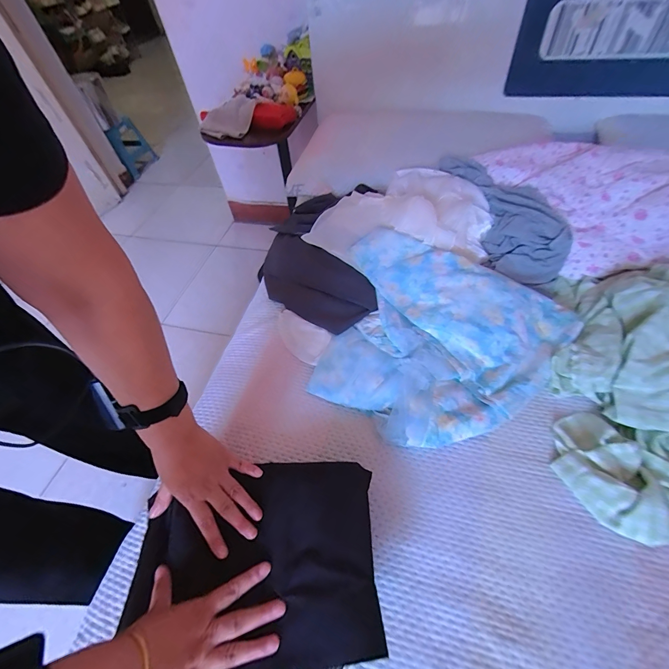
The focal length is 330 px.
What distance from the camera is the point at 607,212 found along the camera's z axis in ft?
2.040

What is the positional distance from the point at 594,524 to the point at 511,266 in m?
0.451

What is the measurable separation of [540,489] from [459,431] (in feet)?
0.435

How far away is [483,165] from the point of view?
2.446 feet

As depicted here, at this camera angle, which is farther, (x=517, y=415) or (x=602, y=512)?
(x=517, y=415)

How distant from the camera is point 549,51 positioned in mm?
896

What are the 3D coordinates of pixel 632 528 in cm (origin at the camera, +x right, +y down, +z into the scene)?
(38.2, 24.8, 42.0)

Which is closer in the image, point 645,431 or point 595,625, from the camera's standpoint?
point 595,625

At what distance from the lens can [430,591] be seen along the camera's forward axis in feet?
1.364

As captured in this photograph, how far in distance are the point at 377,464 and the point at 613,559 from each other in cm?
31.7

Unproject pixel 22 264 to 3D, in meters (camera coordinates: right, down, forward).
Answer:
(-0.236, -0.053, 0.248)

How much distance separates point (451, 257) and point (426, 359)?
20.1 cm

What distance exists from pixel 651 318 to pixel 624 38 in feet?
2.806

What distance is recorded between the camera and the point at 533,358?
1.872ft

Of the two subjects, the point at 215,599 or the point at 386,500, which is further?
the point at 386,500

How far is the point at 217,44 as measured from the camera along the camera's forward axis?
3.925ft

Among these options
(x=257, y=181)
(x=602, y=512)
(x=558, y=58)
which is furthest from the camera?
(x=257, y=181)

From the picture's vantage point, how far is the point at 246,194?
1.660 m

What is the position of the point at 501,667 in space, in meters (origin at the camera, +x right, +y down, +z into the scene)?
(0.189, 0.375, 0.370)

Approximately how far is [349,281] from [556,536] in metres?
0.526

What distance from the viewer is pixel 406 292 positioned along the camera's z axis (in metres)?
0.638

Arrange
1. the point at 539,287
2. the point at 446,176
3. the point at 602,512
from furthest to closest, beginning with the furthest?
the point at 446,176 > the point at 539,287 > the point at 602,512

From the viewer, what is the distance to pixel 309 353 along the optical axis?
2.087ft
